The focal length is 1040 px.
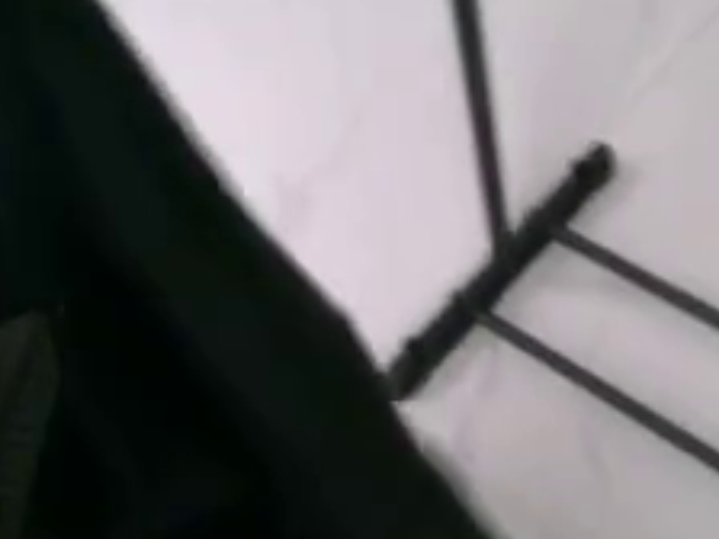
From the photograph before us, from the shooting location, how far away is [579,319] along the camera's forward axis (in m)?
1.18

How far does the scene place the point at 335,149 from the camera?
1406 mm

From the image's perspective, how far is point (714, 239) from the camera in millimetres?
1205

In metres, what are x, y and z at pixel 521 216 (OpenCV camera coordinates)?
(0.191, -0.061, 1.236)

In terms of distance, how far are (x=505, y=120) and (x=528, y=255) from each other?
231 millimetres

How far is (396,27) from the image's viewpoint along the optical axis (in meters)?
1.51

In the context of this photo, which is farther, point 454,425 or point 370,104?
point 370,104

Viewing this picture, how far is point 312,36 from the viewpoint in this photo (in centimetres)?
153.7

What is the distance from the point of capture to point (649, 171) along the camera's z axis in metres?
1.28

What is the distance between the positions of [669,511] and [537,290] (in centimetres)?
30.4

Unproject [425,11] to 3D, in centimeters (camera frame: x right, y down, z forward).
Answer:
(9.5, -36.5, 152.0)

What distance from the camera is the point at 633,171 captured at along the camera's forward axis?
1.28m

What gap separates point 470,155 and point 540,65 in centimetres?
17.3

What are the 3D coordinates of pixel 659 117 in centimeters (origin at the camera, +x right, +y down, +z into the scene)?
(37.7, -18.9, 132.4)

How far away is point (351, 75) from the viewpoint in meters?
1.48

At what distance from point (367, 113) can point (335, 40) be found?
0.16m

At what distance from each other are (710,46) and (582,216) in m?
0.31

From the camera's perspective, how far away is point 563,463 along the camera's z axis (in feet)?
3.55

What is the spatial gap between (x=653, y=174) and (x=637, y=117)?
0.311ft
